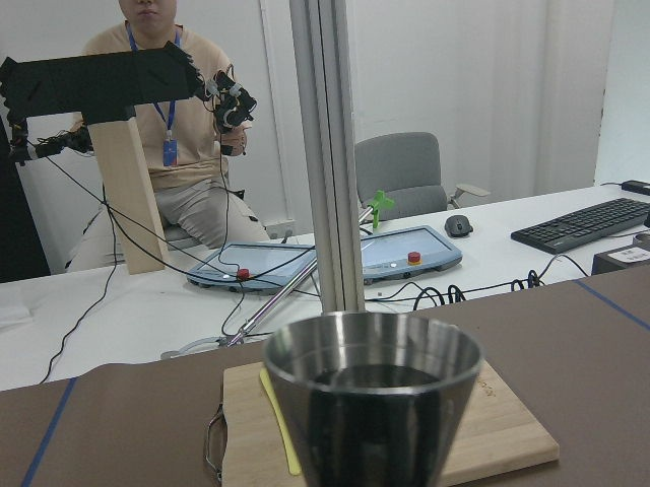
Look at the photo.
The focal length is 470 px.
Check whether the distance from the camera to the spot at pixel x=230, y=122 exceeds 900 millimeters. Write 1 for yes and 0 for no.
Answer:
1
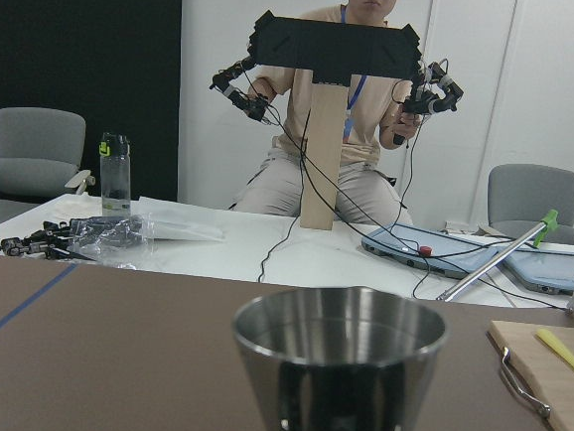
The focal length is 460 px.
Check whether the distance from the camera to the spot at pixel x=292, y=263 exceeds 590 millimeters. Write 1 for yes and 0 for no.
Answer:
1
